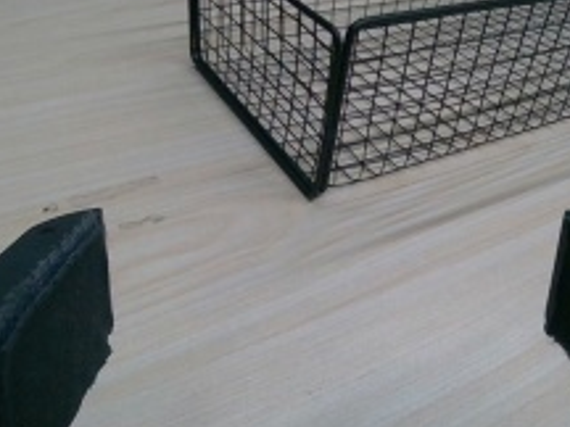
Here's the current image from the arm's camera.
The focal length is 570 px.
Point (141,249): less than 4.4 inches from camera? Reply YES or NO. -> NO
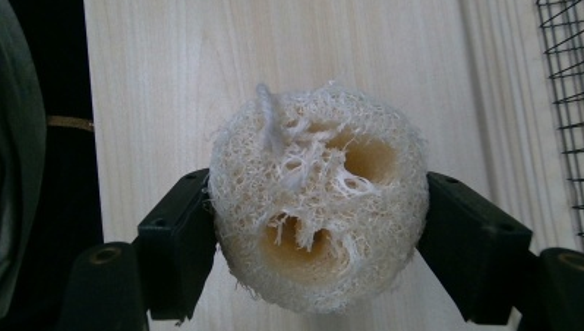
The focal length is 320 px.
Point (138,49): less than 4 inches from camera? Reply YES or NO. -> NO
